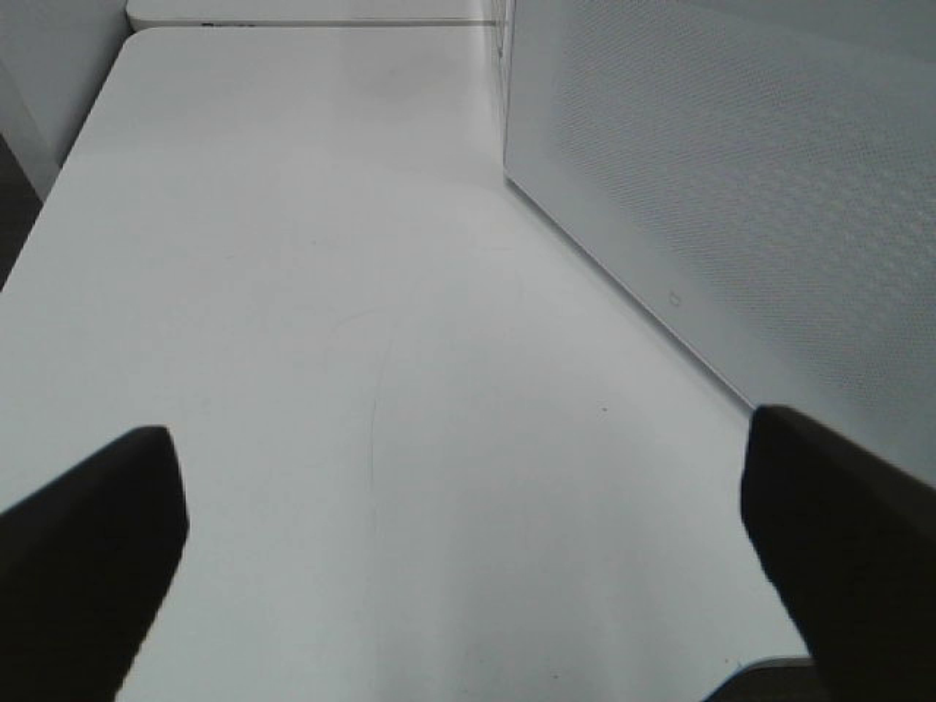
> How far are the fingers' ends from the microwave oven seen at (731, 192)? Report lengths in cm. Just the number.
27.7
